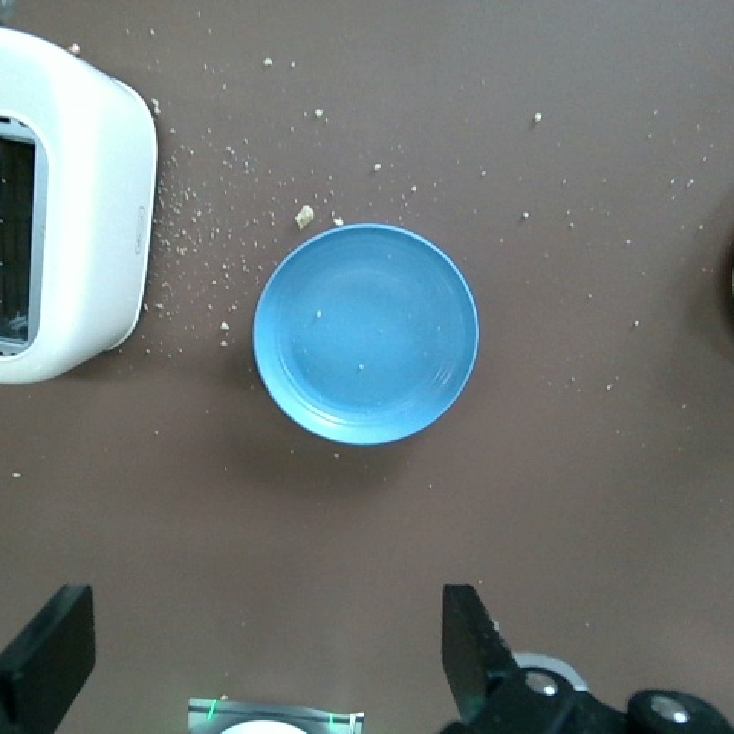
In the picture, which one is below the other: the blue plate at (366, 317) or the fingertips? The fingertips appear below the blue plate at (366, 317) in the picture.
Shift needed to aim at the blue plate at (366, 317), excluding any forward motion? Roughly 0.062 m right and 0.080 m up.
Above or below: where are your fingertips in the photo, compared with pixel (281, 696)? In the photo, the fingertips are above pixel (281, 696).
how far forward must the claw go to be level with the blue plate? Approximately 0.379 m.
